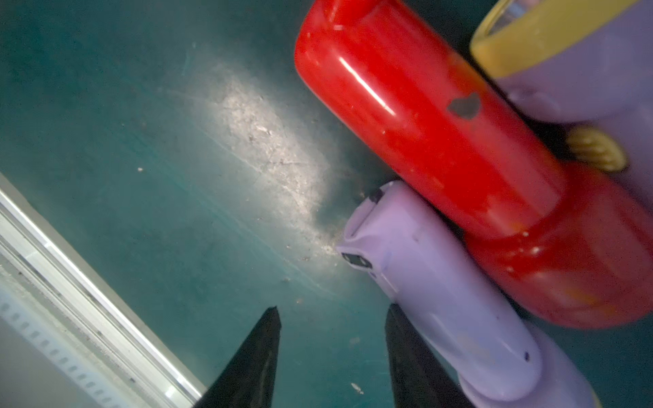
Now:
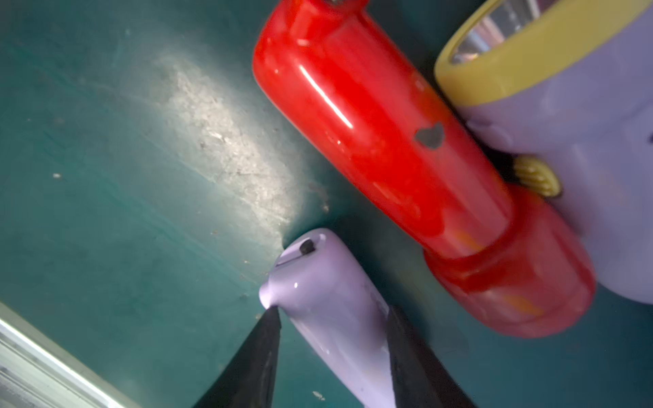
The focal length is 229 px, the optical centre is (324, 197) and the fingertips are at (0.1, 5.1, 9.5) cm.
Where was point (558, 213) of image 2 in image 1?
[625, 190]
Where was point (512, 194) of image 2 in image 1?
[565, 169]
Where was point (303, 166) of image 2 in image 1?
[339, 153]
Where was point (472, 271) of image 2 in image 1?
[517, 251]
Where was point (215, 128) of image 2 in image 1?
[261, 122]
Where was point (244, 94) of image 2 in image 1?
[286, 89]
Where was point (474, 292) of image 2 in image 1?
[520, 275]
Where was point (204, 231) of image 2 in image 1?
[252, 217]
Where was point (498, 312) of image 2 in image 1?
[549, 297]
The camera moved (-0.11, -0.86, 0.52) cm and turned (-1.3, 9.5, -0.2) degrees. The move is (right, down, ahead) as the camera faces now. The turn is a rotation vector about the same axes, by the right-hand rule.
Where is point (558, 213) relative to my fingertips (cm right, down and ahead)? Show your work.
Same point in image 1: (625, 190)
Lens distortion: small
Corrected for the turn = (625, 190) rotated by (1.3, -9.5, 0.2) degrees = (540, 187)
Shift in y = 187 − 213 = -26 px
Pixels from centre = 187 − 197 = -10 px
Depth = (focal length × move down − pixels from centre × move ahead) ÷ shift = (229 × (-0.86) − (-10) × 0.52) ÷ (-26) = (-196.94 − (-5.2)) ÷ (-26) = -191.74 ÷ (-26) = 7.4 cm
Right of the camera = (x − centre x) × depth ÷ focal length = (558 − 324) × 7.4 ÷ 229 = 7.6 cm
Down from the camera = (y − centre y) × depth ÷ focal length = (213 − 197) × 7.4 ÷ 229 = 0.5 cm
Offset = (right, down, depth) − fingertips = (7.6, 0.5, 7.4) − (0.1, 5.1, 9.5) = (7.5, -4.6, -2.1) cm
Would closing now pinch that exact spot? no
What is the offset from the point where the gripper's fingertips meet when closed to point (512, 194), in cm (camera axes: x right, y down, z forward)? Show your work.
Same point in image 1: (565, 169)
Lens distortion: small
Corrected for the turn = (565, 169) rotated by (1.3, -9.5, 0.2) degrees = (497, 169)
Shift in y = 169 − 194 = -25 px
Pixels from centre = 169 − 197 = -28 px
Depth = (focal length × move down − pixels from centre × move ahead) ÷ shift = (229 × (-0.86) − (-28) × 0.52) ÷ (-25) = (-196.94 − (-14.56)) ÷ (-25) = -182.38 ÷ (-25) = 7.3 cm
Right of the camera = (x − centre x) × depth ÷ focal length = (512 − 324) × 7.3 ÷ 229 = 6.0 cm
Down from the camera = (y − centre y) × depth ÷ focal length = (194 − 197) × 7.3 ÷ 229 = -0.1 cm
Offset = (right, down, depth) − fingertips = (6.0, -0.1, 7.3) − (0.1, 5.1, 9.5) = (5.9, -5.2, -2.2) cm
Would closing now pinch that exact spot? no
